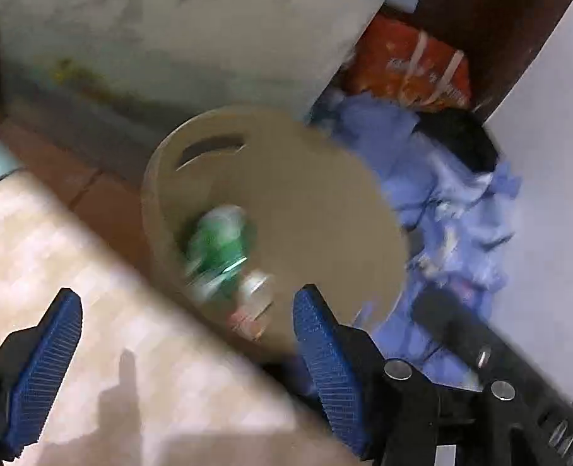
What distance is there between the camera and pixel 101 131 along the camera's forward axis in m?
0.40

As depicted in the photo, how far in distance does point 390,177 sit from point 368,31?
0.50 meters

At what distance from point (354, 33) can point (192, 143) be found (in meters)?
0.17

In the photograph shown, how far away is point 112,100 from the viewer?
0.36m

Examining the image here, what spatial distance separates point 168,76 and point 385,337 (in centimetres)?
42.1

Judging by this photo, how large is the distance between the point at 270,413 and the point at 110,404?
74mm

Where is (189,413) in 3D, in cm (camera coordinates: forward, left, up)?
(15.7, 3.9, -8.2)

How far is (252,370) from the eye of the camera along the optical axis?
0.604ft

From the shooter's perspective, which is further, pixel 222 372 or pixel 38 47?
pixel 38 47

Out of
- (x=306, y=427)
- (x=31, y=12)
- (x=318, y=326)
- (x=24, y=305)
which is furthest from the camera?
(x=31, y=12)

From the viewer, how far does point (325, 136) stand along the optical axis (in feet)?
1.18

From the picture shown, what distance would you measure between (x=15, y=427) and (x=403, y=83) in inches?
41.28

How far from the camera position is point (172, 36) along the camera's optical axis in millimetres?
294

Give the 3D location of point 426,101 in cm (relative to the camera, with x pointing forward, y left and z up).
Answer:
(96.6, -39.5, 33.7)

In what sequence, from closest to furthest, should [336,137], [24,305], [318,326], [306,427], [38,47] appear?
[318,326]
[24,305]
[306,427]
[38,47]
[336,137]

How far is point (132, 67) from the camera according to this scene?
325 millimetres

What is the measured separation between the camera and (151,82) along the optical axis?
0.34 meters

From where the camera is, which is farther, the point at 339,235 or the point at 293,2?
the point at 339,235

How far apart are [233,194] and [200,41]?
0.15 m

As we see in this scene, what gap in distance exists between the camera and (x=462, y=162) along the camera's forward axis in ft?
2.41

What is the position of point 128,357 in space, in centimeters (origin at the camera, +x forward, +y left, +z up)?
(15.8, 6.8, -5.7)

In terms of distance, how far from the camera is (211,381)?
0.17m

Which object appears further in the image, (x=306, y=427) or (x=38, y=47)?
(x=38, y=47)
